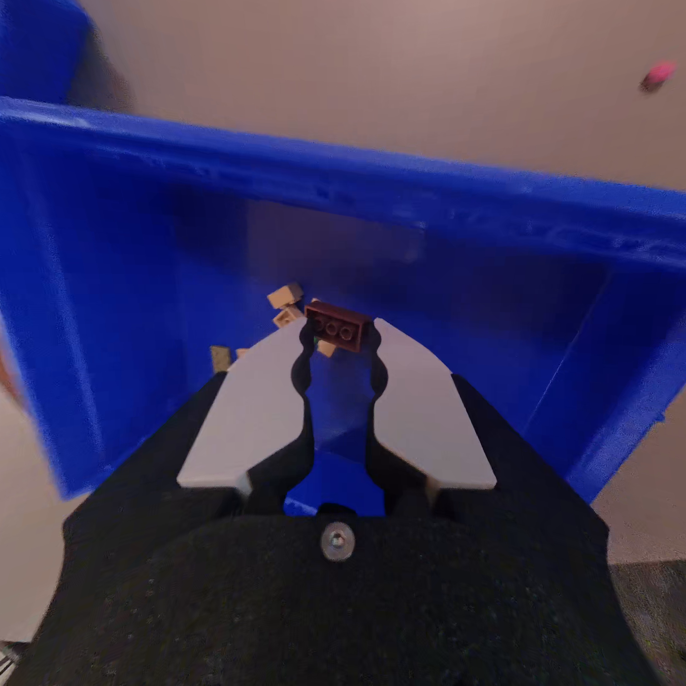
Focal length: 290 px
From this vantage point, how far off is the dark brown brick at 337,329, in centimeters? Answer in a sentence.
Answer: The z-distance from the camera to the dark brown brick at 337,329 is 13.6 centimeters.
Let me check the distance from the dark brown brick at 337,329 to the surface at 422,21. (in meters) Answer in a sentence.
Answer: The segment joining the dark brown brick at 337,329 and the surface at 422,21 has a length of 0.146 meters.
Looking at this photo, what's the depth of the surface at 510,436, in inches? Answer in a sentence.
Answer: The surface at 510,436 lies at roughly 2.9 inches from the camera.
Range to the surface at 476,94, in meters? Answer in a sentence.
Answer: The distance from the camera to the surface at 476,94 is 0.136 meters.
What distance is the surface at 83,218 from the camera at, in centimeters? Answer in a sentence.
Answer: The surface at 83,218 sits 15.1 centimeters from the camera.
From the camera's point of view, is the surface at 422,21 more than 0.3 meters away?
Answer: no
